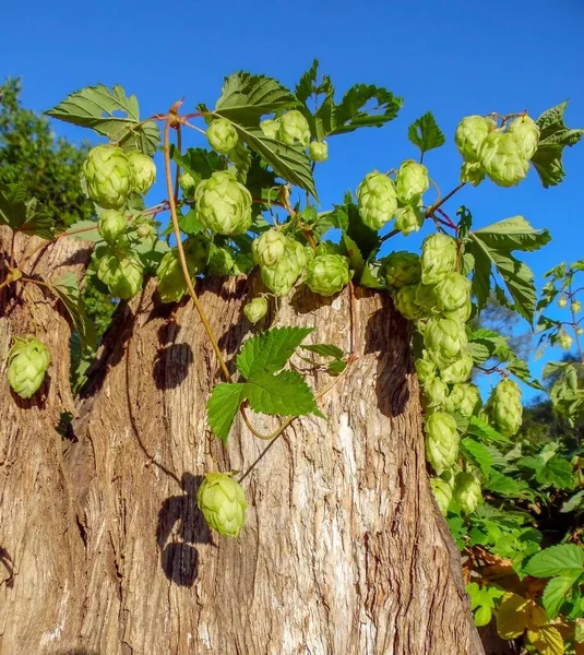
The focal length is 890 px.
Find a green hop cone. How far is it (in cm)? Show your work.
Location: (175, 269)
Endpoints: (161, 299), (203, 237)
Apparent size = sqrt((203 - 161)**2 + (299 - 237)**2) = 75 px
True size ~ 4.2 cm
Depth = focal length * true size / apparent size = 890 * 4.2 / 75 = 49.8 cm
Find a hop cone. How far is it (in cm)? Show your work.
Location: (223, 204)
Endpoints: (210, 178), (239, 234)
Apparent size = sqrt((239 - 210)**2 + (234 - 178)**2) = 63 px
True size ~ 3.0 cm
Depth = focal length * true size / apparent size = 890 * 3.0 / 63 = 42.4 cm
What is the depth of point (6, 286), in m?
0.505
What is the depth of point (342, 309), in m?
0.471
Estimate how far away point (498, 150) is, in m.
0.412
